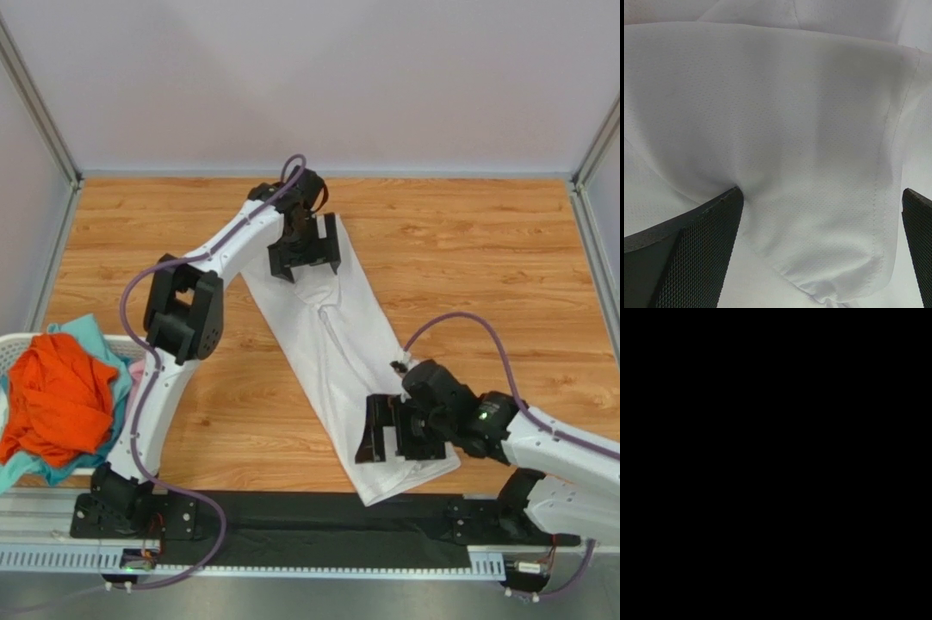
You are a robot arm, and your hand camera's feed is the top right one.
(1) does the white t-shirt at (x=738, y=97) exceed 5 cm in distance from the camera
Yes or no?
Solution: Yes
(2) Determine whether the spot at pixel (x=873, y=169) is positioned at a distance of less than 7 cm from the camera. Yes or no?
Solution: No
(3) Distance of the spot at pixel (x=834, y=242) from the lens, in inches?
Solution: Roughly 6.4 in
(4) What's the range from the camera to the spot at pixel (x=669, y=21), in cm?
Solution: Roughly 11.0 cm
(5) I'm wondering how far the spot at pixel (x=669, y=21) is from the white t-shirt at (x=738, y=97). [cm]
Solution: Roughly 3.7 cm
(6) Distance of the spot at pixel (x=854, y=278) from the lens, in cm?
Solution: Roughly 17.9 cm
